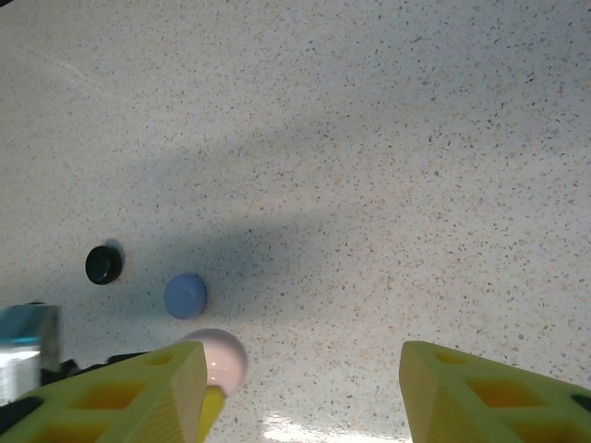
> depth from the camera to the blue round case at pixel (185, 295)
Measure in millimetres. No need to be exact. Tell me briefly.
That's 380 mm.
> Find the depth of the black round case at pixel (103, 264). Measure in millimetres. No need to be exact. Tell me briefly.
Looks like 440 mm.
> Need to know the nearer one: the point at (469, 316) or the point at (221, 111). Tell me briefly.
The point at (469, 316).
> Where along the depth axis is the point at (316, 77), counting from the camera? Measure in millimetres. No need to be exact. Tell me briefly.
368 mm.
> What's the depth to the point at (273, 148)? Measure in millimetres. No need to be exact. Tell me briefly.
It's about 380 mm away.
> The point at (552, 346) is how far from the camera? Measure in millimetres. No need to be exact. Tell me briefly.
That's 264 mm.
